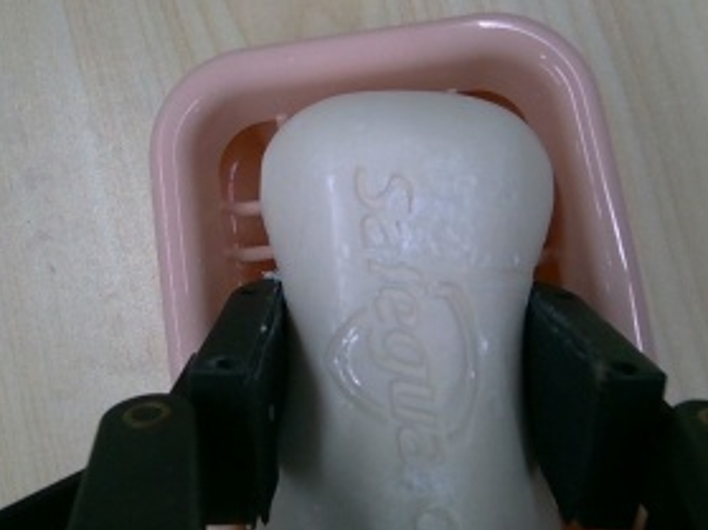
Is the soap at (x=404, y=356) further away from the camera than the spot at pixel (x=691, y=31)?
No.

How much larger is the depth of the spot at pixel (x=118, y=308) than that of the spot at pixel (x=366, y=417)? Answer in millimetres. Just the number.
61

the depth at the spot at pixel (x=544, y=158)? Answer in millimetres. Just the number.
82

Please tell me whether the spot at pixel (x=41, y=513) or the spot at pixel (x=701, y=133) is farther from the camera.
spot at pixel (x=701, y=133)

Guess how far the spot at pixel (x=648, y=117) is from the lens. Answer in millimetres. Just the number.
132

